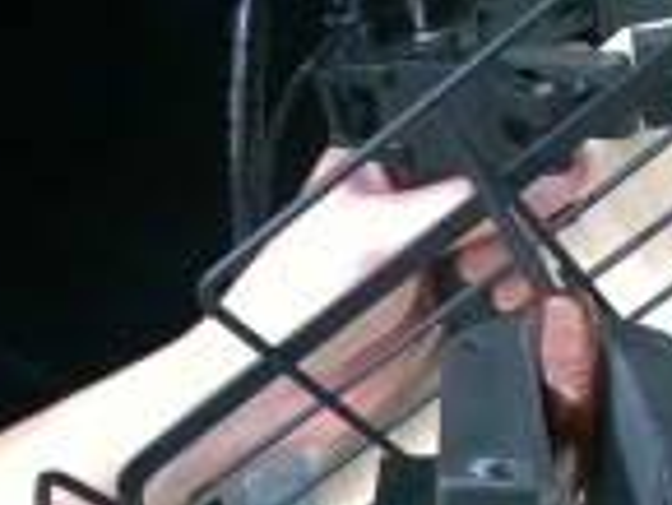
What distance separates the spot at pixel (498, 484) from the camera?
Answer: ~7.6 cm.
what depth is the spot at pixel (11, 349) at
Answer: ~125.9 cm.
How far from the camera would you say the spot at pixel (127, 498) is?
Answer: ~20.3 cm.
